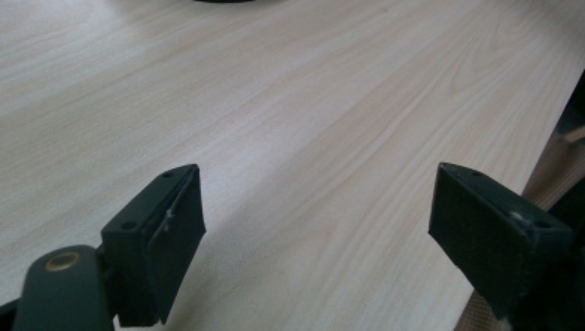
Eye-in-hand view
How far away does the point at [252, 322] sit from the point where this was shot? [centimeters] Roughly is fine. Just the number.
13
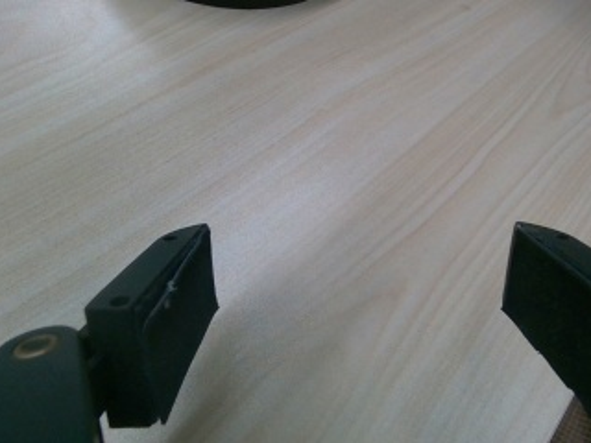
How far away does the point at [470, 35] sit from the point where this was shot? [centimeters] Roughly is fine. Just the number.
22
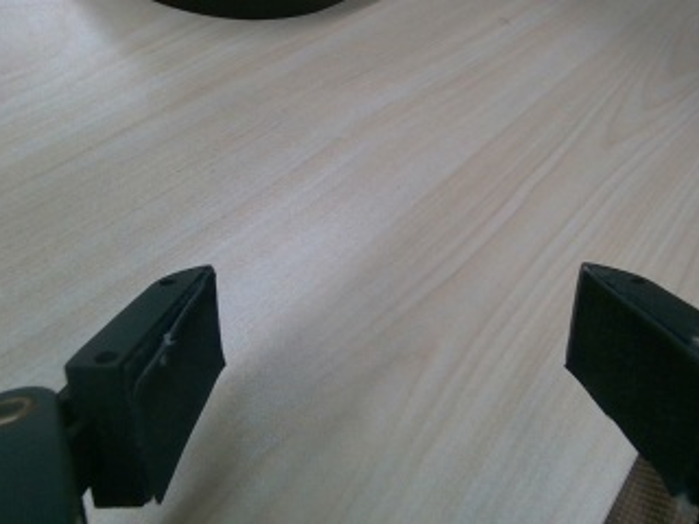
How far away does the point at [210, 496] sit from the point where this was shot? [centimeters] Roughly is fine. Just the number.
12
